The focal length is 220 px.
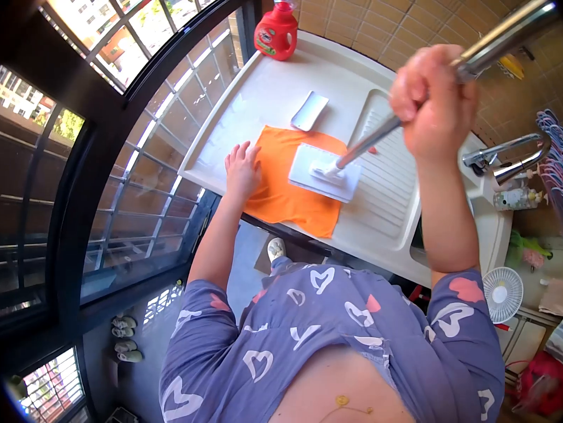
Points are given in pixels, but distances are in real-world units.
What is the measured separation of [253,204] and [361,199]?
30.1cm

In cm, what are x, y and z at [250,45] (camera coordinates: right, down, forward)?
(-14.3, -67.4, 68.6)

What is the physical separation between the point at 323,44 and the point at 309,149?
0.441 meters

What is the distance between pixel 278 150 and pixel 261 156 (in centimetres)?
4.7

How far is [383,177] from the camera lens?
1.934 feet

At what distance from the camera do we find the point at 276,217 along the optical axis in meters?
0.542

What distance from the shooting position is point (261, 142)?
55.9 cm

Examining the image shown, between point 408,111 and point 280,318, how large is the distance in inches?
11.87

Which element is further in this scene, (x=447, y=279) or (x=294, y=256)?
(x=294, y=256)

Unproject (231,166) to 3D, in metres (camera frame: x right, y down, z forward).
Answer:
(-0.122, -0.108, 0.507)

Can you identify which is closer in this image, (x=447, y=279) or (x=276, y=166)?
(x=447, y=279)

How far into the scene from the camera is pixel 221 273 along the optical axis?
0.394m

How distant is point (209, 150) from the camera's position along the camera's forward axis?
580 mm

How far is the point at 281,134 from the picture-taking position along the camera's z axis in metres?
0.585

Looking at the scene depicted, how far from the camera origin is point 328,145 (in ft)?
1.871

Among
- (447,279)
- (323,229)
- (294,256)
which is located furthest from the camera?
(294,256)

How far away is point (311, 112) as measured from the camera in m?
0.551

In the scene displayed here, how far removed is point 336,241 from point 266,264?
2.792 feet

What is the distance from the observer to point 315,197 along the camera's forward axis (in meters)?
0.572

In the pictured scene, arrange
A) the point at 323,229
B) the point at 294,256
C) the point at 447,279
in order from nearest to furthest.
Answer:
the point at 447,279
the point at 323,229
the point at 294,256

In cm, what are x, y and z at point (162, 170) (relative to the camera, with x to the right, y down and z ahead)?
(-98.7, -33.8, 158.3)

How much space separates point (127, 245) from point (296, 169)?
1041 mm

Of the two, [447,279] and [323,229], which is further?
[323,229]
